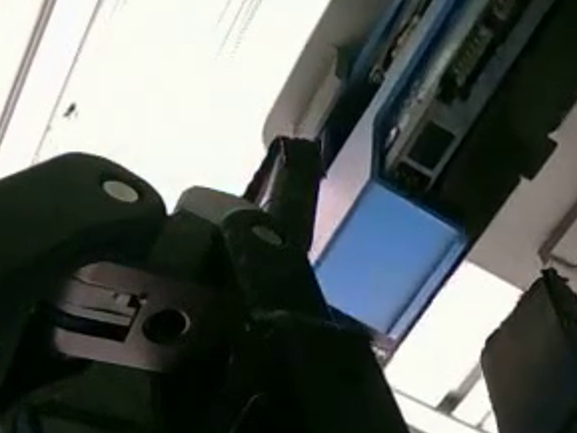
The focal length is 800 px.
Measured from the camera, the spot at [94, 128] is 0.312 meters away.
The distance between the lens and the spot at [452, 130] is 0.140 meters.
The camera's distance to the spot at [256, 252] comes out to 0.108 meters.
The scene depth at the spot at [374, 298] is 0.150 meters.
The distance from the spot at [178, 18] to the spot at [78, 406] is 1.167 meters.
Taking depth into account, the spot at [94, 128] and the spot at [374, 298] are 0.190 meters apart.
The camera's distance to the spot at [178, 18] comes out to 0.293 meters.
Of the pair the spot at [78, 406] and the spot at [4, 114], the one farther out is the spot at [78, 406].
